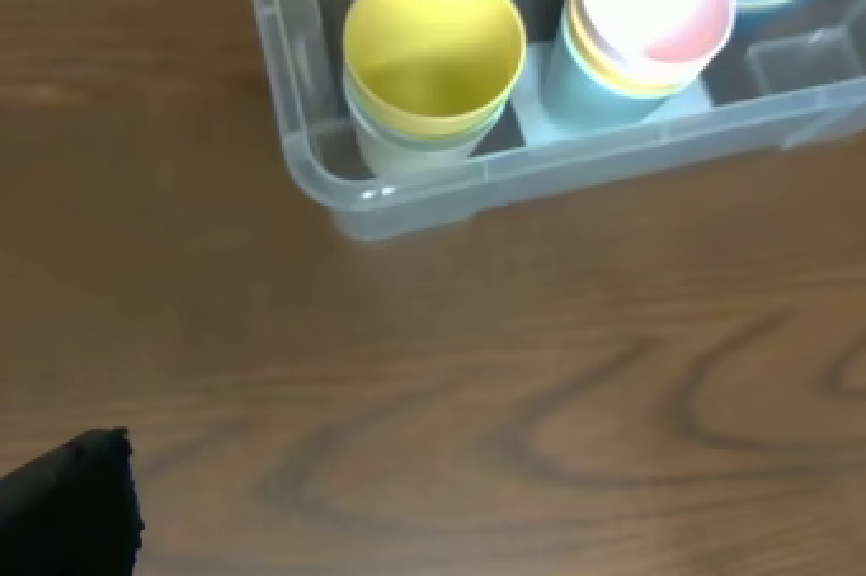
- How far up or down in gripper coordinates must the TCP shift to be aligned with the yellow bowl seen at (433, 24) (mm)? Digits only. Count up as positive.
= -27
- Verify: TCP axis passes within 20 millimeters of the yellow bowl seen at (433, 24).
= No
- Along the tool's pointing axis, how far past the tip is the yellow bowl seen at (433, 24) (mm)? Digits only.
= 285
